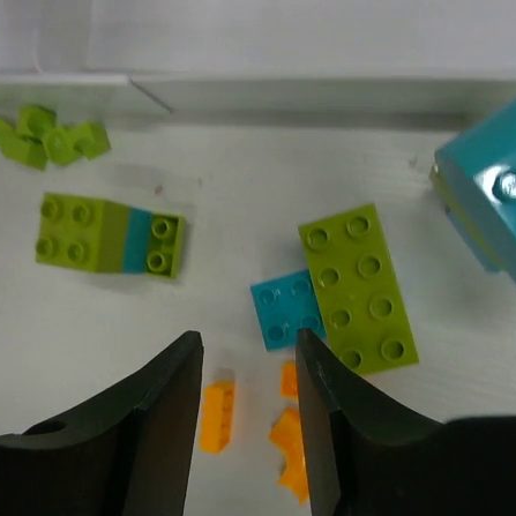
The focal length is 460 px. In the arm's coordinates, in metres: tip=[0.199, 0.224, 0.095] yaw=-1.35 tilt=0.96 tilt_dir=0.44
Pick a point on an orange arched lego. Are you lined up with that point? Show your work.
Orange arched lego: pixel (286, 435)
Where the gripper would land if lowered straight down: (289, 330)
Error right in the picture: about -0.008 m
Error up in the picture: about -0.053 m
Picture right, in the arm's axes = (cos(yaw), sin(yaw)) = (cos(-1.35), sin(-1.35)) = (0.219, -0.976)
Picture up, in the arm's axes = (-sin(yaw), cos(yaw)) = (0.976, 0.219)
Move = error right * picture right + error up * picture up = -0.008 * (0.219, -0.976) + (-0.053) * (0.976, 0.219) = (-0.053, -0.004) m
New position = tip + move = (0.199, 0.224) + (-0.053, -0.004) = (0.146, 0.220) m
Distance to move = sqrt((-0.053)^2 + (-0.004)^2) = 0.053 m
Lined up (within 0.02 m)? 0.053 >= 0.02, so no
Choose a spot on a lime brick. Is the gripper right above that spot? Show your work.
Lime brick: pixel (352, 276)
Where the gripper would land if lowered straight down: (289, 330)
Error right in the picture: about 0.029 m
Error up in the picture: about 0.021 m
Picture right, in the arm's axes = (cos(yaw), sin(yaw)) = (cos(-1.35), sin(-1.35)) = (0.219, -0.976)
Picture up, in the arm's axes = (-sin(yaw), cos(yaw)) = (0.976, 0.219)
Move = error right * picture right + error up * picture up = 0.029 * (0.219, -0.976) + 0.021 * (0.976, 0.219) = (0.027, -0.024) m
New position = tip + move = (0.199, 0.224) + (0.027, -0.024) = (0.226, 0.200) m
Distance to move = sqrt(0.027^2 + (-0.024)^2) = 0.036 m
Lined up (within 0.02 m)? 0.036 >= 0.02, so no
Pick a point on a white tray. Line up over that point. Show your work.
White tray: pixel (461, 57)
Where the gripper would land if lowered straight down: (289, 330)
Error right in the picture: about 0.075 m
Error up in the picture: about 0.118 m
Picture right, in the arm's axes = (cos(yaw), sin(yaw)) = (cos(-1.35), sin(-1.35)) = (0.219, -0.976)
Picture up, in the arm's axes = (-sin(yaw), cos(yaw)) = (0.976, 0.219)
Move = error right * picture right + error up * picture up = 0.075 * (0.219, -0.976) + 0.118 * (0.976, 0.219) = (0.132, -0.047) m
New position = tip + move = (0.199, 0.224) + (0.132, -0.047) = (0.331, 0.177) m
Distance to move = sqrt(0.132^2 + (-0.047)^2) = 0.140 m
Lined up before the move (within 0.02 m)? 0.140 >= 0.02, so no
